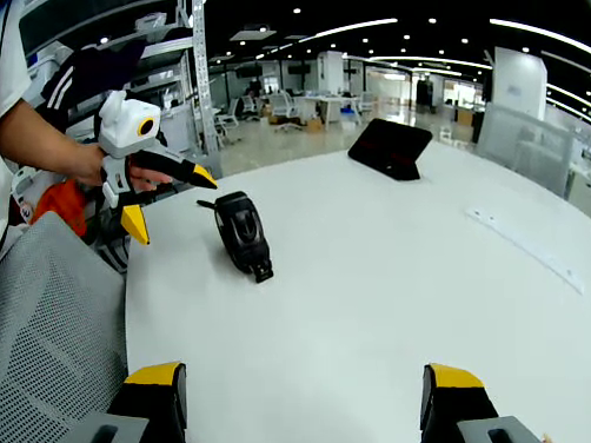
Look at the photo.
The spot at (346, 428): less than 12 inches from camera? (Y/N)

Y.

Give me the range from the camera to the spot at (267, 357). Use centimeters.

19.9 centimeters or so.

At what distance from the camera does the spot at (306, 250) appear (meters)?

Maybe 0.330 meters.

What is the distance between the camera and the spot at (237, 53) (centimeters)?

The depth is 466.7 centimeters.

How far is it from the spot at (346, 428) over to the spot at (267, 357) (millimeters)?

It comes to 95 millimeters.

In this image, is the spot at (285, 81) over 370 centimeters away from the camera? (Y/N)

Y.

